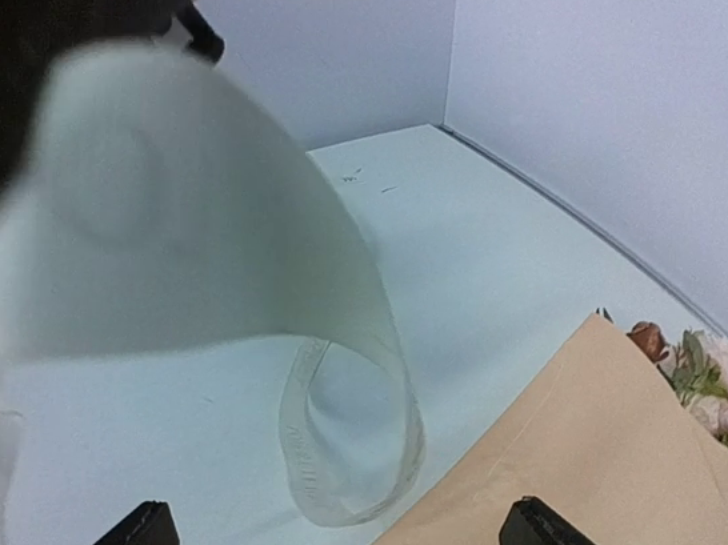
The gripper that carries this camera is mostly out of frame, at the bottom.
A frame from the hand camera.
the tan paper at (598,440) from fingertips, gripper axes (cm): 18.1 right, 12.6 down, 14.2 forward
